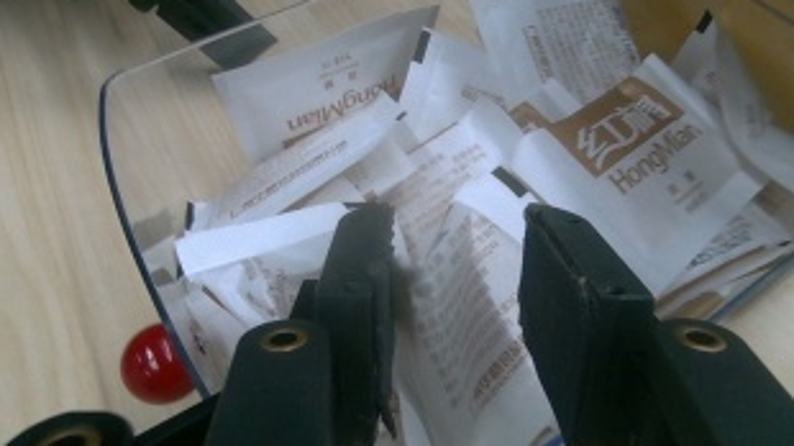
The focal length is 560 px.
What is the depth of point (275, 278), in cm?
10.9
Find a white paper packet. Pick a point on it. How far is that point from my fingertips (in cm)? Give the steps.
Where the fingertips would meet: at (450, 242), depth ≈ 11.2 cm
White paper packet: at (288, 93), depth ≈ 15.9 cm
Ahead = object depth - fingertip depth = 15.9 - 11.2 = 4.7 cm
Right of the fingertips ≈ -4.3 cm
Down from the fingertips ≈ -4.0 cm
Distance = sqrt(ahead^2 + right^2 + down^2) = sqrt(4.7^2 + (-4.3)^2 + (-4.0)^2) = 7.5 cm
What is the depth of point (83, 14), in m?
0.238
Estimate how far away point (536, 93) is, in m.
0.162
